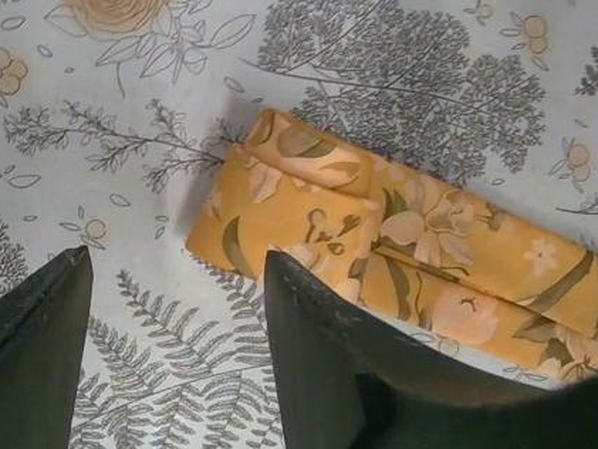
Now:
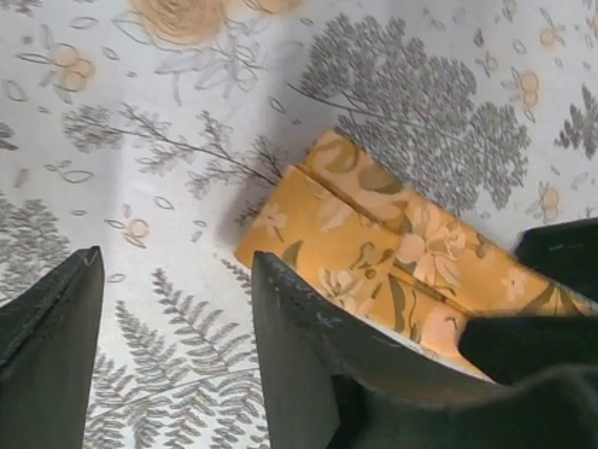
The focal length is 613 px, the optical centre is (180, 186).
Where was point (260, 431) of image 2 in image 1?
[257, 435]
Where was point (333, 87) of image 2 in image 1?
[296, 58]
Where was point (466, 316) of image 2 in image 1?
[488, 296]
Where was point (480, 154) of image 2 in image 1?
[483, 113]
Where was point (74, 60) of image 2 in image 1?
[7, 62]
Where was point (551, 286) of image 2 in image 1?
[589, 255]
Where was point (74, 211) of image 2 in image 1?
[25, 216]
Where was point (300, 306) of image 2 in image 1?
on the gripper
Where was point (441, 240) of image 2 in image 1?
[443, 215]
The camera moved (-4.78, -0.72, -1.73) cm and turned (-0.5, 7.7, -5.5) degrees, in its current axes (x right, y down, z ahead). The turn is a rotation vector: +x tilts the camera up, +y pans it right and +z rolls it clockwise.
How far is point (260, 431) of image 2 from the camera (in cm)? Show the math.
Match in image 1: (257, 435)
Lens distortion: small
Without the rotation = (257, 435) rotated by (0.5, -7.7, 5.5) degrees = (151, 430)
Shift in x = 151 − 260 = -109 px
Pixels from centre = 151 − 180 = -29 px
Depth = (focal length × move right − pixels from centre × move ahead) / shift = (613 × (-4.78) − (-29) × (-1.73)) / (-109) = (-2930.14 − 50.17) / (-109) = -2980.31 / (-109) = 27.3 cm
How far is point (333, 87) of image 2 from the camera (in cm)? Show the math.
Match in image 1: (296, 58)
Lens distortion: small
Without the rotation = (296, 58) rotated by (0.5, -7.7, 5.5) degrees = (224, 62)
Shift in x = 224 − 333 = -109 px
Pixels from centre = 224 − 180 = 44 px
Depth = (focal length × move right − pixels from centre × move ahead) / shift = (613 × (-4.78) − 44 × (-1.73)) / (-109) = (-2930.14 − (-76.12)) / (-109) = -2854.02 / (-109) = 26.2 cm
